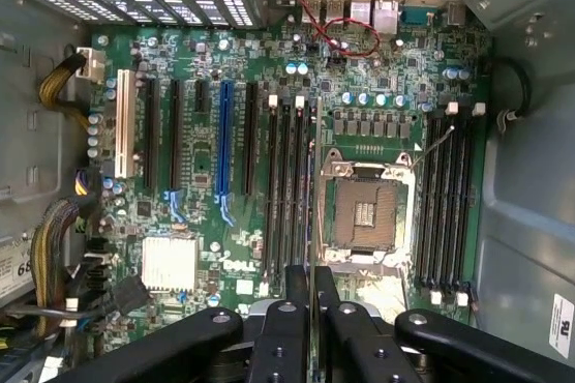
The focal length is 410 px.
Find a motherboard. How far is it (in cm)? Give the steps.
Position in the image: (252, 152)
Endpoints: (102, 188), (482, 164)
Apparent span = sqrt((482 - 102)^2 + (188 - 164)^2) = 381 px
True span ≈ 30.7 cm
Distance from the camera = focal length * true span / apparent span = 410 * 30.7 / 381 = 33.0 cm
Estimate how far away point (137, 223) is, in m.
0.342
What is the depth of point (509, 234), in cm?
28.0
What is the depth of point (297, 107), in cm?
31.2
